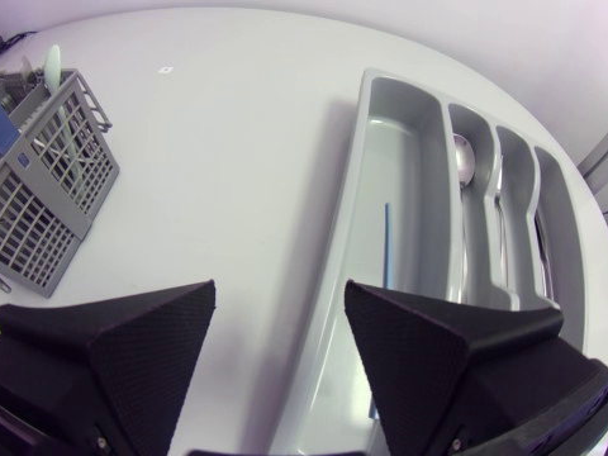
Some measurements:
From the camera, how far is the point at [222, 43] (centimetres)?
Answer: I'd say 36 cm.
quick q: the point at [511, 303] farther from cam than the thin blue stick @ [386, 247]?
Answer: no
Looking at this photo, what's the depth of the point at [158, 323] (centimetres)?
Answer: Depth: 6 cm.
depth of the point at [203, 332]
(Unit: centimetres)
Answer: 10 cm.
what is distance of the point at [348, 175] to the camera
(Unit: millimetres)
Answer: I'd say 194 mm.
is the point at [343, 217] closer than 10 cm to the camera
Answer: no
